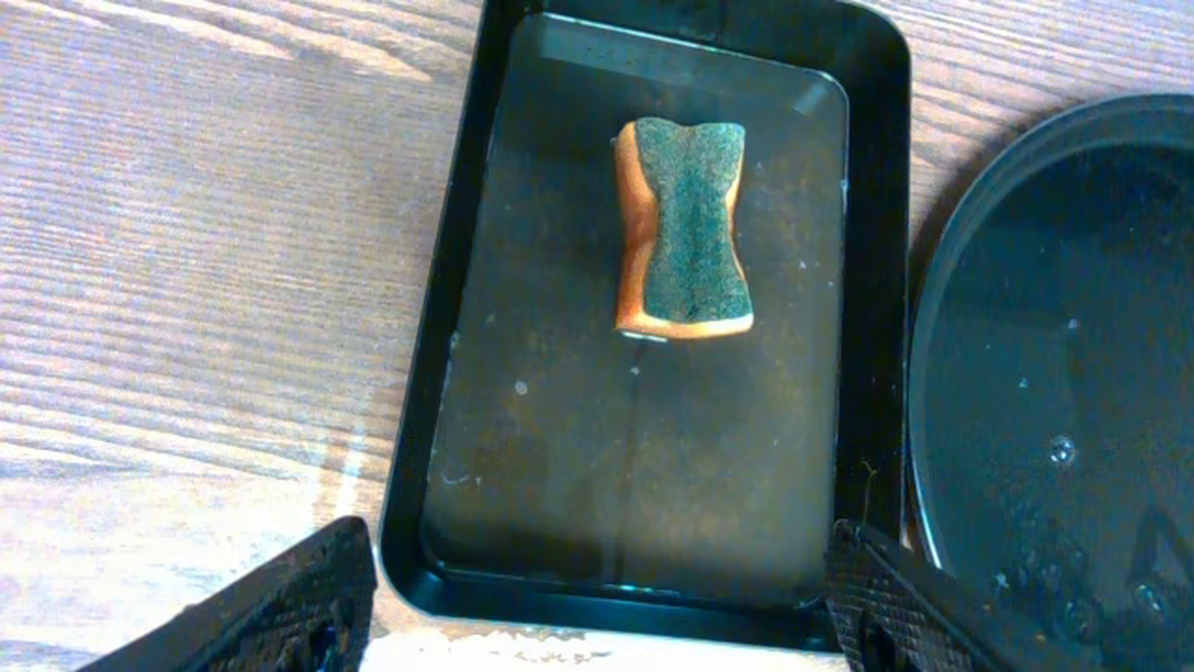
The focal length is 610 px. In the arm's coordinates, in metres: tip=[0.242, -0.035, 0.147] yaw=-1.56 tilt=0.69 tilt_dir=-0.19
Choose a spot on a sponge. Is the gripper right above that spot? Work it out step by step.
Sponge: at (681, 292)
Spot straight below the gripper: (536, 503)
Error right in the picture ≈ 0.054 m
Error up in the picture ≈ 0.083 m
Picture right, in the arm's axes = (cos(yaw), sin(yaw)) = (cos(-1.56), sin(-1.56)) = (0.011, -1.000)
Picture up, in the arm's axes = (-sin(yaw), cos(yaw)) = (1.000, 0.011)
Move = error right × picture right + error up × picture up = 0.054 × (0.011, -1.000) + 0.083 × (1.000, 0.011) = (0.084, -0.053) m
Target = tip + move = (0.242, -0.035) + (0.084, -0.053) = (0.326, -0.088) m
Length of the move = √(0.084² + (-0.053)²) = 0.099 m
Lined up (within 0.02 m)? 0.099 ≥ 0.02, so no
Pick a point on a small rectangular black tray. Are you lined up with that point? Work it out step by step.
Small rectangular black tray: at (831, 38)
Spot straight below the gripper: (536, 503)
Error right in the picture ≈ 0.129 m
Error up in the picture ≈ 0.213 m
Picture right, in the arm's axes = (cos(yaw), sin(yaw)) = (cos(-1.56), sin(-1.56)) = (0.011, -1.000)
Picture up, in the arm's axes = (-sin(yaw), cos(yaw)) = (1.000, 0.011)
Move = error right × picture right + error up × picture up = 0.129 × (0.011, -1.000) + 0.213 × (1.000, 0.011) = (0.214, -0.127) m
Target = tip + move = (0.242, -0.035) + (0.214, -0.127) = (0.456, -0.162) m
Length of the move = √(0.214² + (-0.127)²) = 0.249 m
Lined up (within 0.02 m)? 0.249 ≥ 0.02, so no
